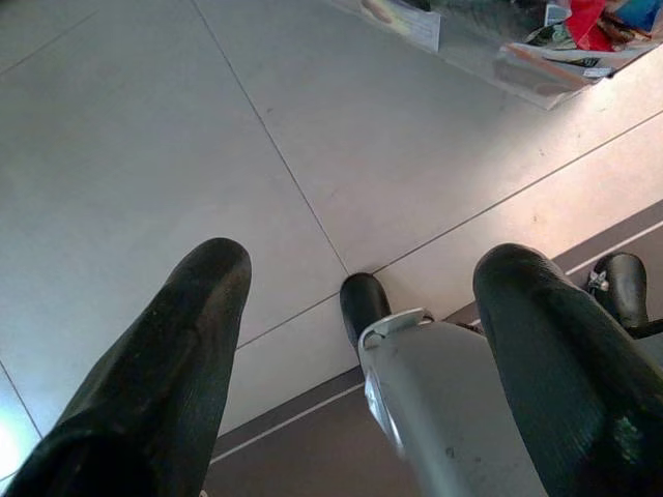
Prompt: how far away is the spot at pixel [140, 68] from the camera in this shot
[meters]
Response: About 0.631 meters.

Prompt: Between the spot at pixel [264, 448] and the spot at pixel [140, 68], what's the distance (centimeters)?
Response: It comes to 60.2 centimeters.

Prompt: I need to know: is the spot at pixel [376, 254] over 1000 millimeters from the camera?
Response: No.

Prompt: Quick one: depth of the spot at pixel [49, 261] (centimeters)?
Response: Approximately 63.6 centimeters.

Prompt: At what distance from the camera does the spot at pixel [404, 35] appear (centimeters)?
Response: I'd say 59.5 centimeters.

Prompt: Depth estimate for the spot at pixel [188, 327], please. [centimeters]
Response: Somewhere near 6.7 centimeters.

